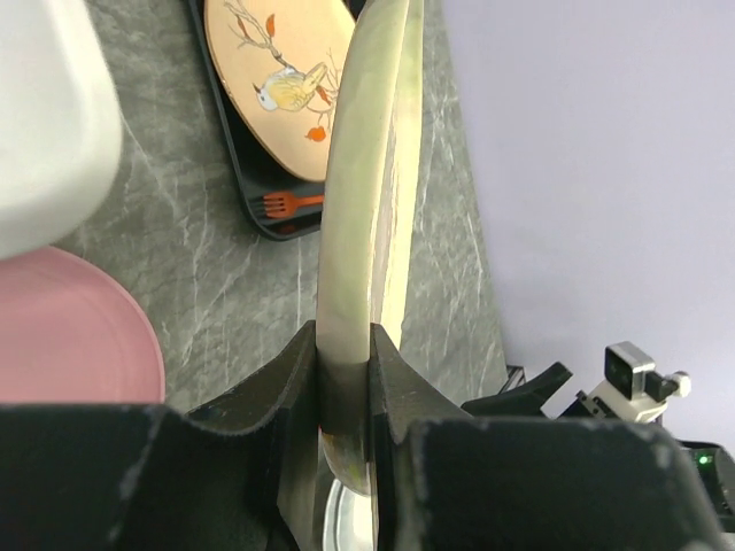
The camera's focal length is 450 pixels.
**Question:** How far into the scene is pixel (x=580, y=130), counting from the camera?
**Answer:** 64.6 cm

**Question:** which of pixel (x=442, y=118) and pixel (x=163, y=328) does the camera see from farther away
**Answer:** pixel (x=442, y=118)

**Question:** Which one is more in the foreground, pixel (x=54, y=140) or pixel (x=474, y=216)?
**Answer:** pixel (x=54, y=140)

**Question:** How far from pixel (x=163, y=328) is pixel (x=474, y=216)?
**Answer:** 53.0 cm

**Question:** Depth reading at pixel (x=114, y=440)?
**Answer:** 3.2 cm

**Question:** What is the distance between the camera and pixel (x=427, y=214)?
**Answer:** 61.1 cm

